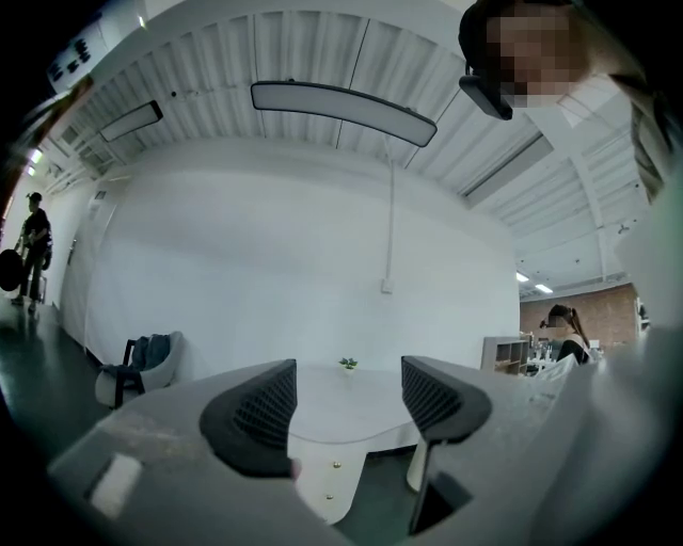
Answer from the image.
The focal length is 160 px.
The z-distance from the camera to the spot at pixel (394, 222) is 47.2 inches.
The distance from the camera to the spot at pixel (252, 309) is 33.9 inches.
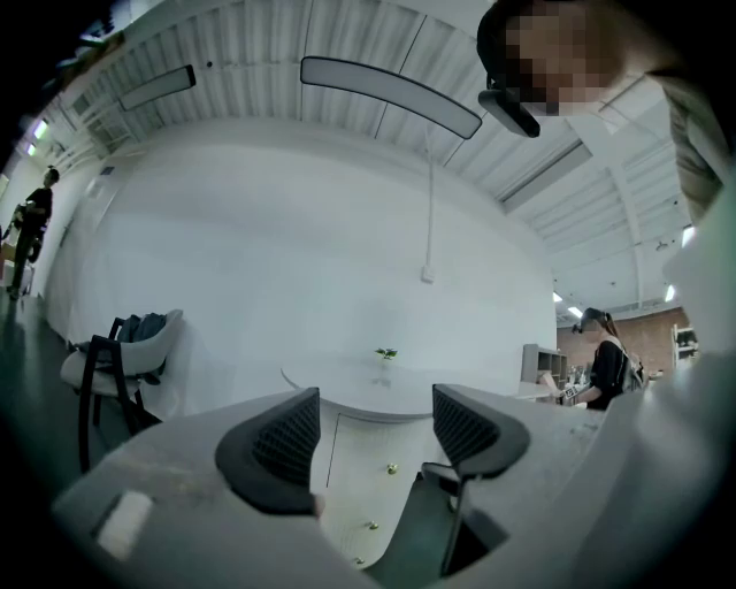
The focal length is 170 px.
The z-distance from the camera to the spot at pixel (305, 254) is 33.7 inches.
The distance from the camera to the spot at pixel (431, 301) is 39.9 inches.
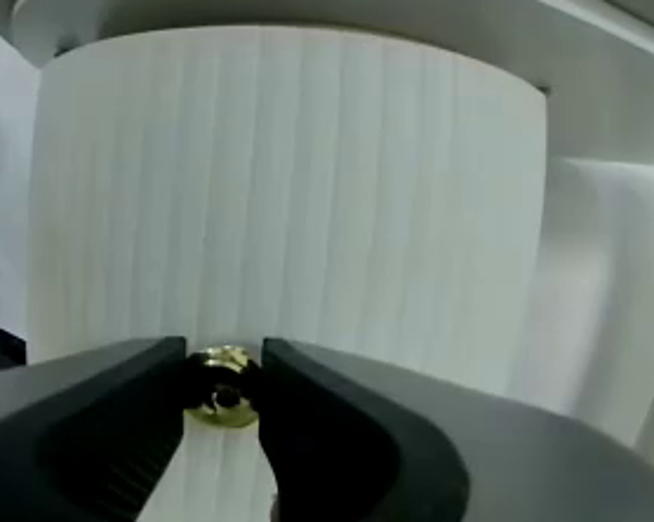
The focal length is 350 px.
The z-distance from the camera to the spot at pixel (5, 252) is 27.9 inches.
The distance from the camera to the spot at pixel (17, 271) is 28.3 inches.
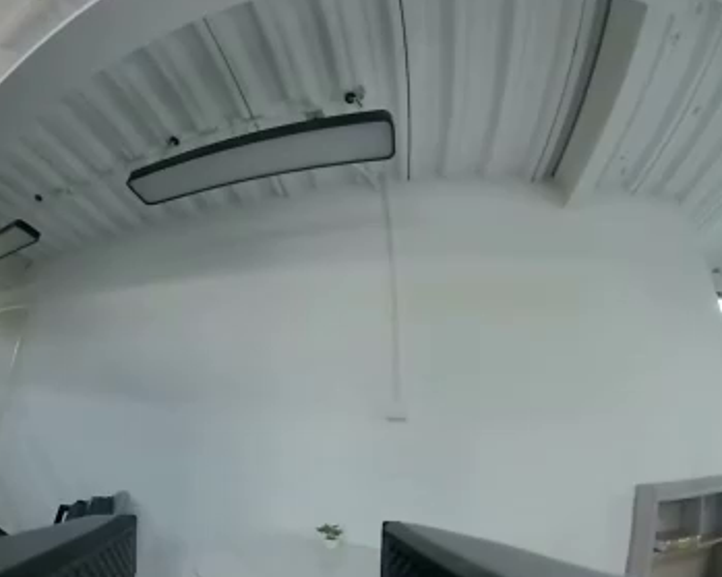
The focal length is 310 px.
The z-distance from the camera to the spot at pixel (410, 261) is 61.7 inches.
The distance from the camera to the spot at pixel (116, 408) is 49.0 inches.
